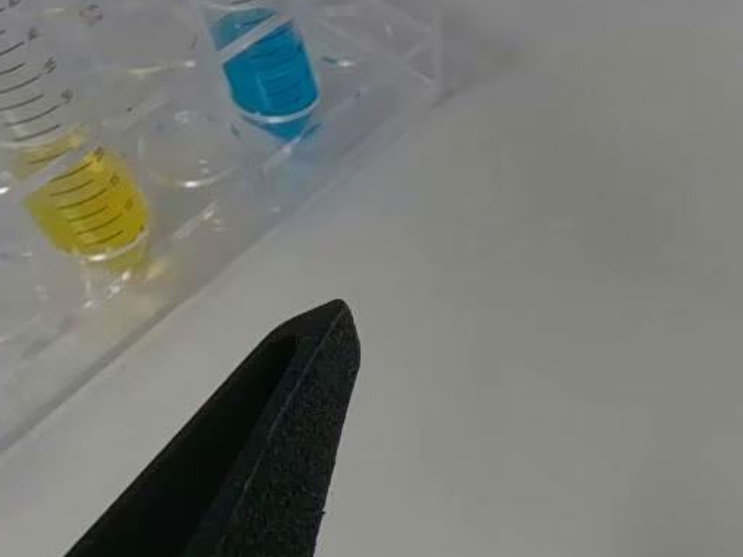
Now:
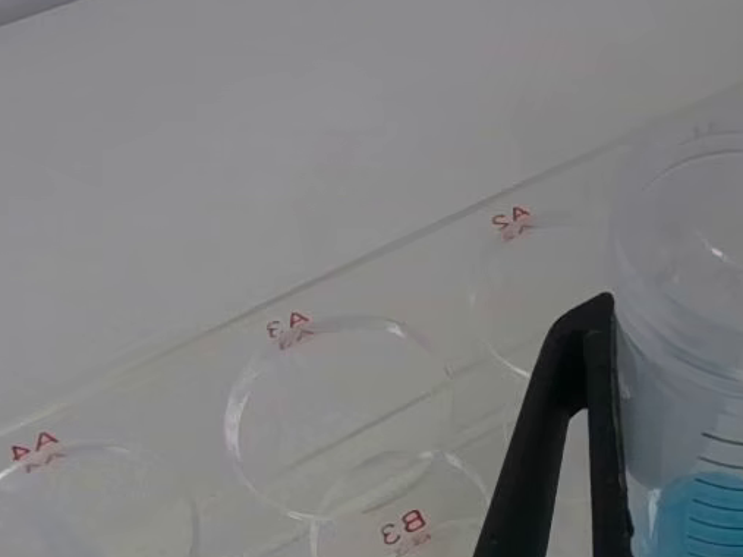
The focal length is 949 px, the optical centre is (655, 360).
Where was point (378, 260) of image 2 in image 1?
[76, 23]
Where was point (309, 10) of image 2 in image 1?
out of view
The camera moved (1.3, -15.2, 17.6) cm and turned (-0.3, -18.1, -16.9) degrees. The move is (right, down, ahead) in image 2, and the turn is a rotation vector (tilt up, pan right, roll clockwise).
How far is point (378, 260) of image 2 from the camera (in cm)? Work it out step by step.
In image 1: (76, 23)
Lens distortion: small
With the camera's turn undone = (76, 23) rotated by (0.3, 18.1, 16.9) degrees = (531, -42)
Disparity in y = -42 - 260 = -302 px
Pixels from centre = -42 - 360 = -402 px
Depth = (focal length * move down - pixels from centre * move ahead) / disparity = (949 * (-15.2) - (-402) * 17.6) / (-302) = (-14424.8 - (-7075.2)) / (-302) = -7349.6 / (-302) = 24.3 cm
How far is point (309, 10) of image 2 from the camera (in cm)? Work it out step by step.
In image 1: out of view, so can't triangulate
Estimated depth: about 27.6 cm
